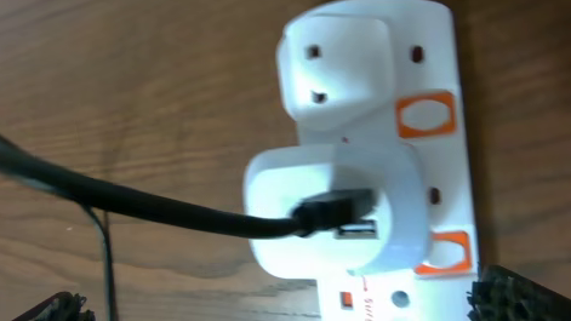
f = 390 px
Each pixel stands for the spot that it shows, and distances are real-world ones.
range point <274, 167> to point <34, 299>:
11.0 inches
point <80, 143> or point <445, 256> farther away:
point <80, 143>
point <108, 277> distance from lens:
10.5 inches
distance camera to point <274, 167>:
5.9 inches
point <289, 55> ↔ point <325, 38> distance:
0.7 inches
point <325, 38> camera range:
6.6 inches
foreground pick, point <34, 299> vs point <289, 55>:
point <289, 55>
